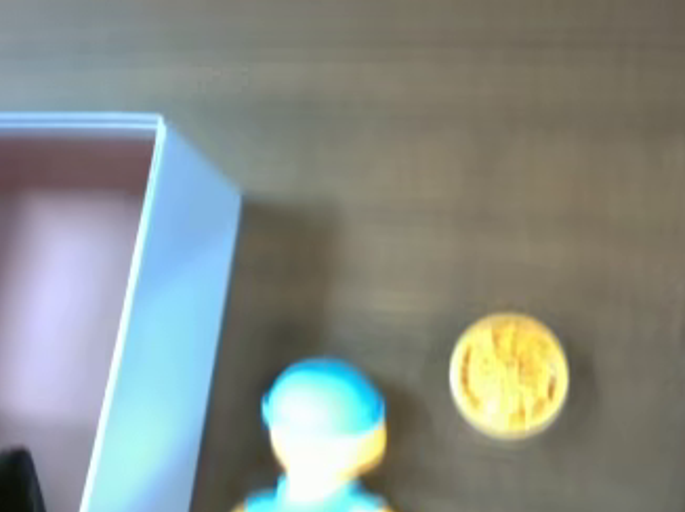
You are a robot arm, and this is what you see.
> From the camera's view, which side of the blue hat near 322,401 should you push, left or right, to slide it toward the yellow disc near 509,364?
left
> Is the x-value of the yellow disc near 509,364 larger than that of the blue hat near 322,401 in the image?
yes
